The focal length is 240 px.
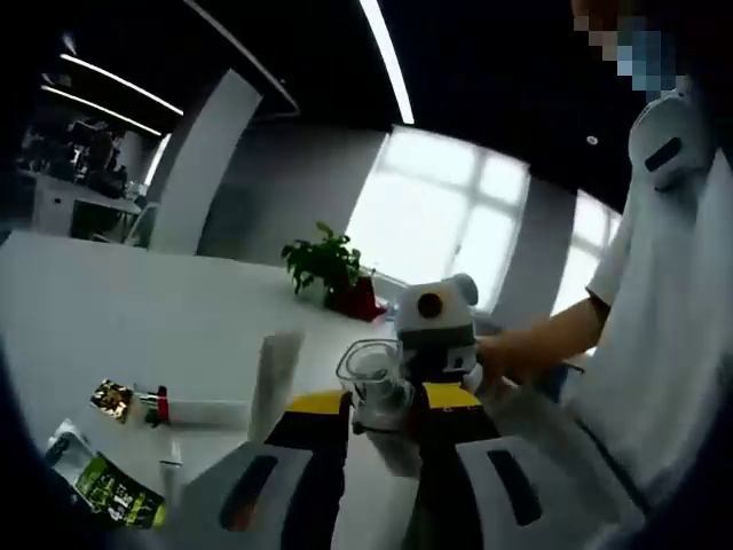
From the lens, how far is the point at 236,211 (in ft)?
9.87

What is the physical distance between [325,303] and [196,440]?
959mm

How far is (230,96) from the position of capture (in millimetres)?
1918

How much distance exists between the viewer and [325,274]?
101.8 centimetres

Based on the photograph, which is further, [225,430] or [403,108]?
[403,108]

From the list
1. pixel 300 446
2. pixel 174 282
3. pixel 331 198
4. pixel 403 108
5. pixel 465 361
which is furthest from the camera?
pixel 331 198

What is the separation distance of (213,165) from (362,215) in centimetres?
195.4

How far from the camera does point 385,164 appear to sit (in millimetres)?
2608

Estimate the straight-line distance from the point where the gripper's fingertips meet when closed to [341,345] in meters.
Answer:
0.63

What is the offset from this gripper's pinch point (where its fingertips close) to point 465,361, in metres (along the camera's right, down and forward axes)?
(0.079, 0.020, 0.056)

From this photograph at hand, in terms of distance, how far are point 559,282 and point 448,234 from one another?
138.2 cm

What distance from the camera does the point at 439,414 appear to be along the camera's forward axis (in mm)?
77

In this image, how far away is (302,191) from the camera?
110.46 inches

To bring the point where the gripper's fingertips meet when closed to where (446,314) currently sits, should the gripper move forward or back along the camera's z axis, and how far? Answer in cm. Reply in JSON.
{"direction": "forward", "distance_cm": 9.8}

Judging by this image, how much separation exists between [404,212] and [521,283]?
146.0 centimetres

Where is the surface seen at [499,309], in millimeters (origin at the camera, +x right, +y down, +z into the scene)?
(1301, 354, 2208)

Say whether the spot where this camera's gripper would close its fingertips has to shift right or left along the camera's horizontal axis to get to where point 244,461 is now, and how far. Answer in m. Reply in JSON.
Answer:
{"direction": "left", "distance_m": 0.032}

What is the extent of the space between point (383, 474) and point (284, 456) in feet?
1.03

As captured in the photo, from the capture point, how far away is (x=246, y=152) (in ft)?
9.99

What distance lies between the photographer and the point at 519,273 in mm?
2176

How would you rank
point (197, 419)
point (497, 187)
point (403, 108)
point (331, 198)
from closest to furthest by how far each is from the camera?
point (197, 419) → point (403, 108) → point (497, 187) → point (331, 198)

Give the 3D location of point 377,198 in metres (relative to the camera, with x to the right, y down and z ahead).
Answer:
(0.062, -0.849, 2.618)

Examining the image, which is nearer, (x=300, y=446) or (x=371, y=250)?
(x=300, y=446)

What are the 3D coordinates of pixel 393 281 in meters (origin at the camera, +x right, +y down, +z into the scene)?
(0.224, 0.064, 2.525)

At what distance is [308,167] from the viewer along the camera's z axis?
2.81m

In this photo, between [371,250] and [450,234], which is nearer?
[450,234]

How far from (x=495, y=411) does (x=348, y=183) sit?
9.042ft
